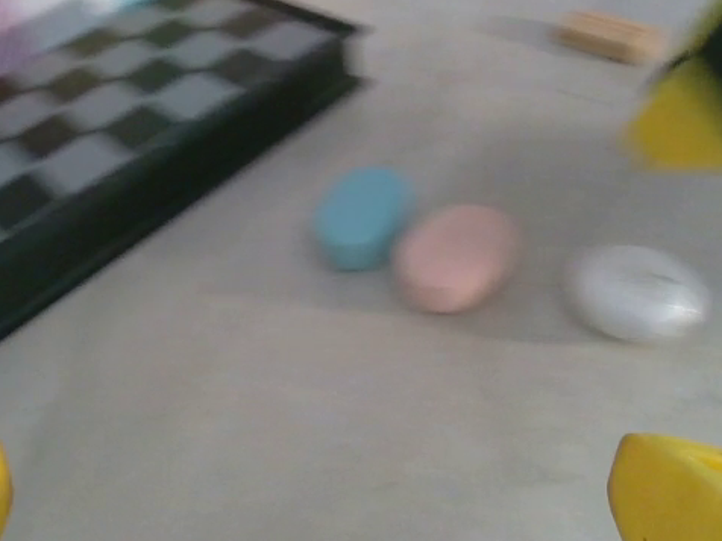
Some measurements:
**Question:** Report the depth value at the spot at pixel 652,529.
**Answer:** Roughly 8.7 centimeters.

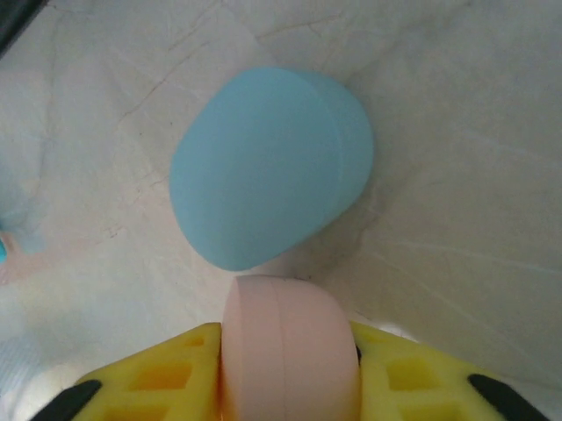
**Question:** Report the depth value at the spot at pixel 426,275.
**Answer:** Roughly 8.7 centimeters.

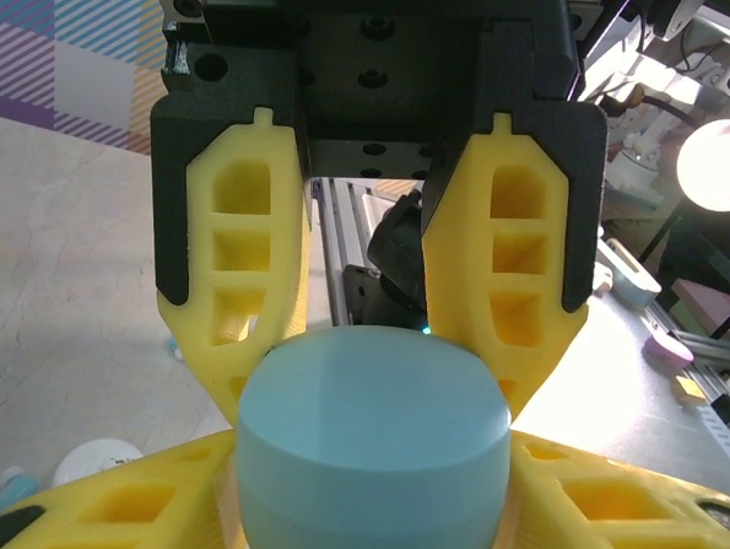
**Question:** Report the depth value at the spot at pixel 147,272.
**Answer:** Roughly 43.5 centimeters.

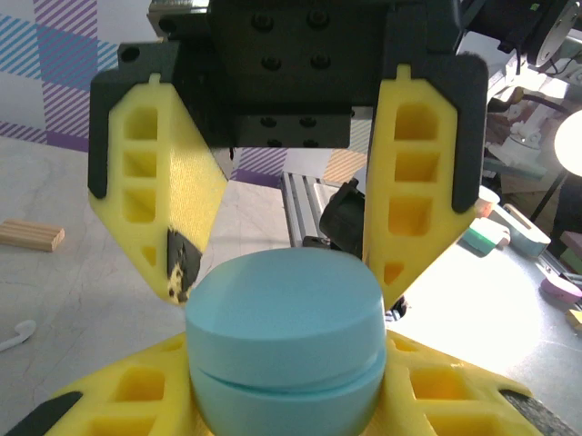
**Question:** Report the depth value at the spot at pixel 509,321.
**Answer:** Roughly 53.5 centimeters.

